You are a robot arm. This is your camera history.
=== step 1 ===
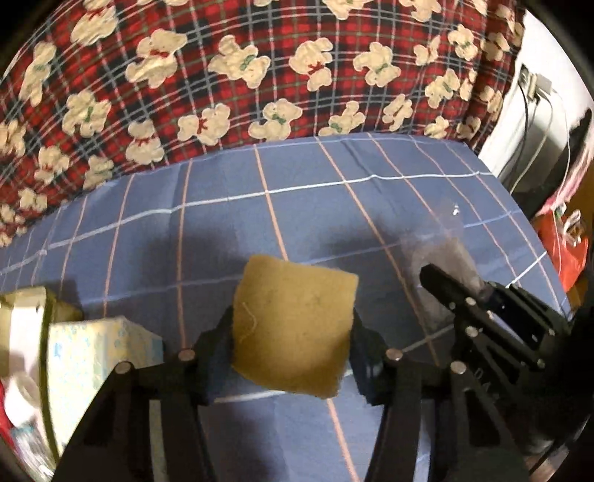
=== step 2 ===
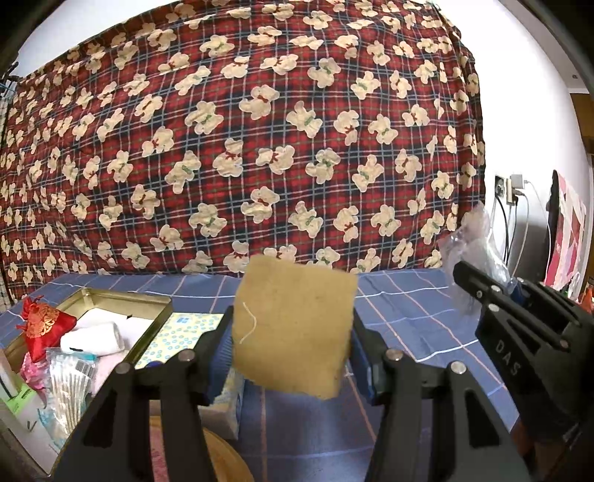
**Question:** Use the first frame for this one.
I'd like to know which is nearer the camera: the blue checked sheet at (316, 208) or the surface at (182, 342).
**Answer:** The surface at (182, 342)

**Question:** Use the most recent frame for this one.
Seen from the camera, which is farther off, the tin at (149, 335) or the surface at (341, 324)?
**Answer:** The tin at (149, 335)

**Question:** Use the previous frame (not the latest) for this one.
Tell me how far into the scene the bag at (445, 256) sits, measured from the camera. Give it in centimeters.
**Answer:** 12.8 centimeters

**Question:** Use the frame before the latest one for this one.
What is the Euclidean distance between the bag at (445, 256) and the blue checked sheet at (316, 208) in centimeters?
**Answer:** 13.3 centimeters

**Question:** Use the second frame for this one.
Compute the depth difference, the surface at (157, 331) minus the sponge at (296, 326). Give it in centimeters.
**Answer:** 10.6 centimeters

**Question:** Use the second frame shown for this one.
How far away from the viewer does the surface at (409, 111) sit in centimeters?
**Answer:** 40.7 centimeters

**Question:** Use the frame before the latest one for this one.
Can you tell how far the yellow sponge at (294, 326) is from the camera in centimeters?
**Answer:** 9.6 centimeters

